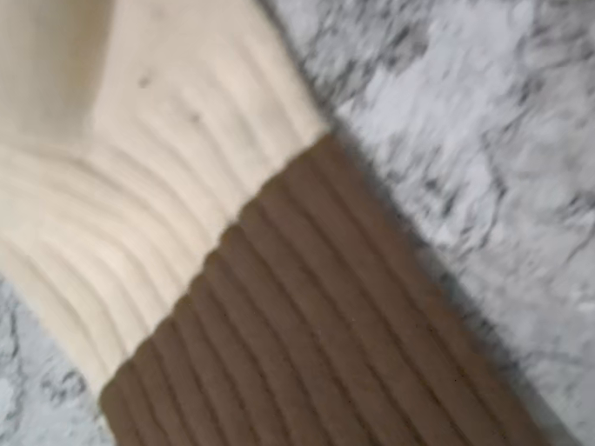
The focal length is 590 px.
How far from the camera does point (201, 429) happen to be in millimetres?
112

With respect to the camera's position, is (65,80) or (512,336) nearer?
(512,336)

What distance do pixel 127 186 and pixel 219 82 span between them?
0.089ft

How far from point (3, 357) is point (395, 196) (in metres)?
0.105

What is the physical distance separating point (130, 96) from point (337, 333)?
0.204 feet

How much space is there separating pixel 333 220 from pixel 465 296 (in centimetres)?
2.6

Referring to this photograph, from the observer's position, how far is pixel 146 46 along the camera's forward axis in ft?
0.416

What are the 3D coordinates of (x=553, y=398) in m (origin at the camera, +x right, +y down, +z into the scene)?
(0.040, 0.026, 0.083)

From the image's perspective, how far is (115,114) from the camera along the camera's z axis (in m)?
0.130

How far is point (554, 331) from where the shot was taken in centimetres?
8.5

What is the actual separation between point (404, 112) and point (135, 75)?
0.181 feet

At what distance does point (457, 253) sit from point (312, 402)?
0.034 m

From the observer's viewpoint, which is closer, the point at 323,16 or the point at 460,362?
the point at 460,362

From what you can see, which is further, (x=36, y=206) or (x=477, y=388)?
(x=36, y=206)

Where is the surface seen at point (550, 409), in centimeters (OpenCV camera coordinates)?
(3.9, 2.7, 8.3)

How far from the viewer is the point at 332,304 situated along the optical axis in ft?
0.330

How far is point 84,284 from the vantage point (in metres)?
0.132

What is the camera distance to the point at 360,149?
10.8cm

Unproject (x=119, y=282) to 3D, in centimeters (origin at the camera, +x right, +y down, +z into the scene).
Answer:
(-3.3, 1.2, 12.8)

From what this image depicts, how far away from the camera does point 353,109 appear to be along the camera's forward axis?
0.109 metres

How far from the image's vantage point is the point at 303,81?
11.1 cm

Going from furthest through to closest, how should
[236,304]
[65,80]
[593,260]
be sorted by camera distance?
[65,80] > [236,304] > [593,260]

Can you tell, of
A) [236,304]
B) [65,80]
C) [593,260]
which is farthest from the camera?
[65,80]
